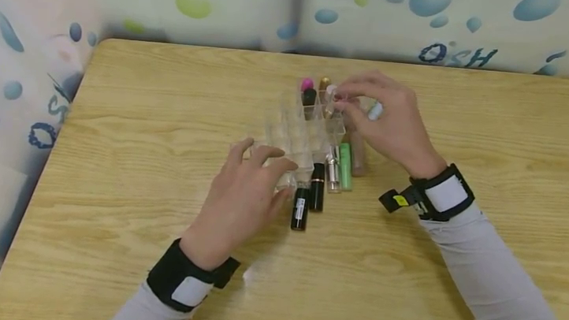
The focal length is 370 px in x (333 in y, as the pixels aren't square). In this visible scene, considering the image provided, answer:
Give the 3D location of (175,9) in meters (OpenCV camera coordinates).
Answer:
(-0.179, -0.272, 0.589)

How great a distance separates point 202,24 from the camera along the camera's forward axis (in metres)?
0.618

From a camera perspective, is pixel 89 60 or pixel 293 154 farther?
pixel 89 60

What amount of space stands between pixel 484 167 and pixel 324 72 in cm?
31.0

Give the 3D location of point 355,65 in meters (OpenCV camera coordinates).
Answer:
(0.129, -0.191, 0.664)

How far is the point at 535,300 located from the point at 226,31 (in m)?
0.593

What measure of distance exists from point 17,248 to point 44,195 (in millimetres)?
82

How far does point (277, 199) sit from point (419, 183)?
0.173 meters

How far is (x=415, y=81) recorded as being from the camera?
65.6cm

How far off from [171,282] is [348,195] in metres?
0.285

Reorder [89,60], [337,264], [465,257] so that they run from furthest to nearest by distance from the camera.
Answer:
[89,60] → [337,264] → [465,257]

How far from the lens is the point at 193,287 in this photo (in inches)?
15.37

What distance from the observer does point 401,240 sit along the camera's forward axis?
547 mm

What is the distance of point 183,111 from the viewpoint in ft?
2.004

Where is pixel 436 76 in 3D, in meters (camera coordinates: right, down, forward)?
(0.275, -0.167, 0.661)

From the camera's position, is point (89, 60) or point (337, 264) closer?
point (337, 264)

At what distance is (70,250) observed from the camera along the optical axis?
20.71 inches

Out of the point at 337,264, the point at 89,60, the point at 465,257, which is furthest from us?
the point at 89,60

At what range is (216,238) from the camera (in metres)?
0.396

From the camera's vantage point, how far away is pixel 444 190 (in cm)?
43.3

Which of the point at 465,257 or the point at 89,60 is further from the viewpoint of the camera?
the point at 89,60

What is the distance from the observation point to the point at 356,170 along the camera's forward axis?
577 mm

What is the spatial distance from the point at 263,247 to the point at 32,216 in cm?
33.0
